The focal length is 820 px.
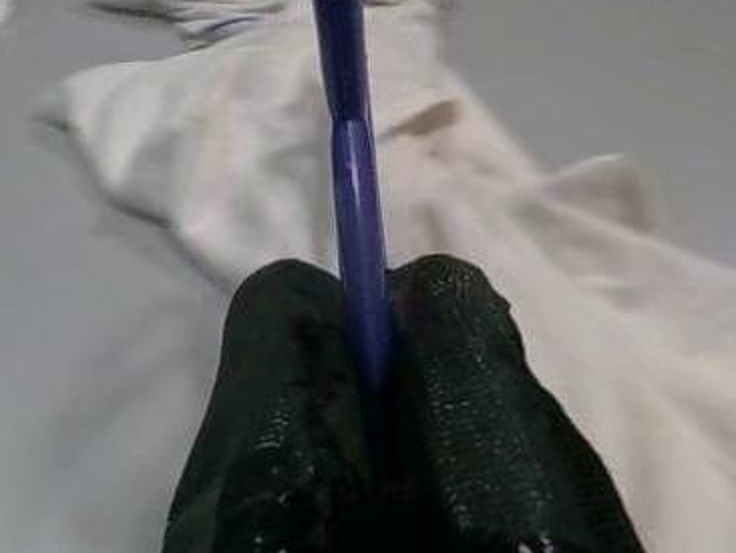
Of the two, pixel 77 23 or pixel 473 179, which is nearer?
pixel 473 179

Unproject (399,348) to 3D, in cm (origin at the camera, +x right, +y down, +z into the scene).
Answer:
(0.3, 0.7, 7.8)

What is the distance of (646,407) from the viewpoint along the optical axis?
213 mm

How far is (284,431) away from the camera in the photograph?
0.207 ft

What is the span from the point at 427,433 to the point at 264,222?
22.8cm

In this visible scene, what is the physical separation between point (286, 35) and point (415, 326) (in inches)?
12.42

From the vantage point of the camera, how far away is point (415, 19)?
48.1 centimetres

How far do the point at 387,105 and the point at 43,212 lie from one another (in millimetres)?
142

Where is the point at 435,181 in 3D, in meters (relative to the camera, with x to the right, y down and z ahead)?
(0.023, -0.032, 0.281)

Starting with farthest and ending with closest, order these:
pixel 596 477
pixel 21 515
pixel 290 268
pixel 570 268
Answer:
pixel 570 268
pixel 21 515
pixel 290 268
pixel 596 477

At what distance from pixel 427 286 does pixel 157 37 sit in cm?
43.8

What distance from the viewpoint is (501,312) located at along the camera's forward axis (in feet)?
0.267

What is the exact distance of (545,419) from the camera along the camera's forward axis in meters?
0.067

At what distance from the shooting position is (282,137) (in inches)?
12.43

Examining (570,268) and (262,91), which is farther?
(262,91)

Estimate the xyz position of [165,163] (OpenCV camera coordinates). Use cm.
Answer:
(-7.7, -4.3, 30.5)

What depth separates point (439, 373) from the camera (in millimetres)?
71

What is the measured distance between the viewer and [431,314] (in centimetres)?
7.8

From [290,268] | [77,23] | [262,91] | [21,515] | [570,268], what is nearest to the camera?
[290,268]

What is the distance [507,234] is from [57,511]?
15.5 cm

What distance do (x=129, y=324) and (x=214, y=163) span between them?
0.078 metres

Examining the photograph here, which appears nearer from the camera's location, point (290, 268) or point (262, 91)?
point (290, 268)

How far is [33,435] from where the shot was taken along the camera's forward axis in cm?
22.1
